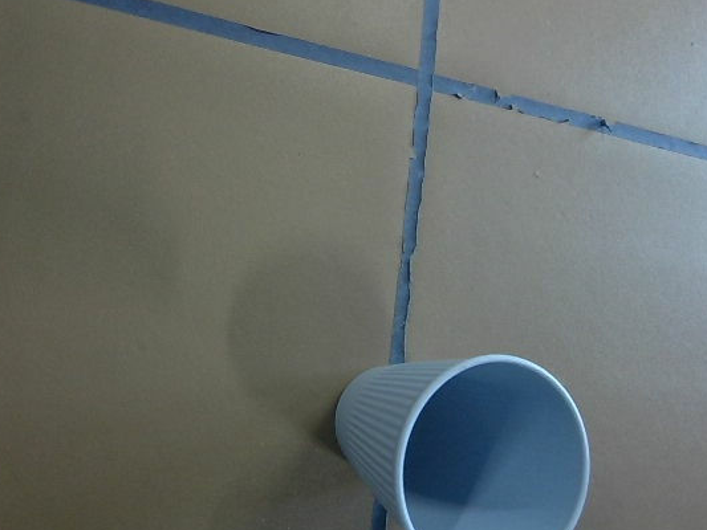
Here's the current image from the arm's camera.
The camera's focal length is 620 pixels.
Input: Hey, which is nearer the camera, the spot at column 48, row 309 or the spot at column 293, row 56? Return JSON.
Output: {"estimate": "spot at column 48, row 309"}
Input: distance from camera to the spot at column 289, row 137 in cm? Return JSON.
Output: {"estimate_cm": 32.3}
Input: Which of these two is further from the camera: the spot at column 506, row 392, the spot at column 358, row 369? Return JSON.
Output: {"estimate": "spot at column 358, row 369"}
